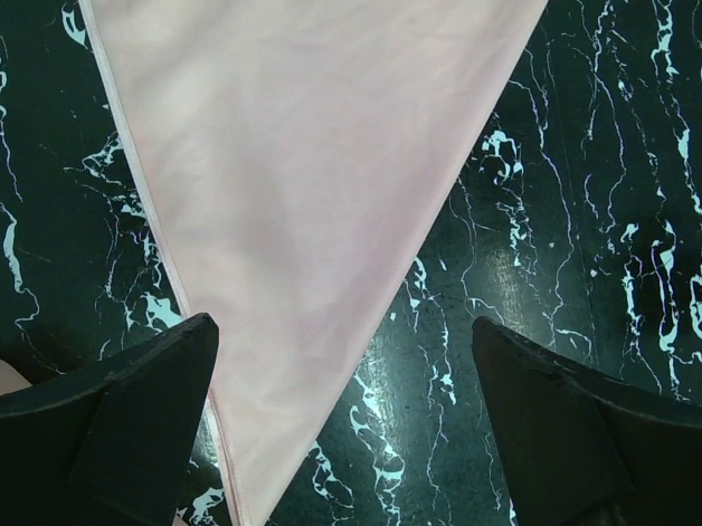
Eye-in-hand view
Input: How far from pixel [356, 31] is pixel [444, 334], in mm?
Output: 253 mm
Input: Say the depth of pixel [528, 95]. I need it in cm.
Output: 37.4 cm
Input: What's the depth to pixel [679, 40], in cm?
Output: 40.3 cm
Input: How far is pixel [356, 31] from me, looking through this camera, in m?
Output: 0.346 m
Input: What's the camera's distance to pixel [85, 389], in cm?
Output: 8.0 cm
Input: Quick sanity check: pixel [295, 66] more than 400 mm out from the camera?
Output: no
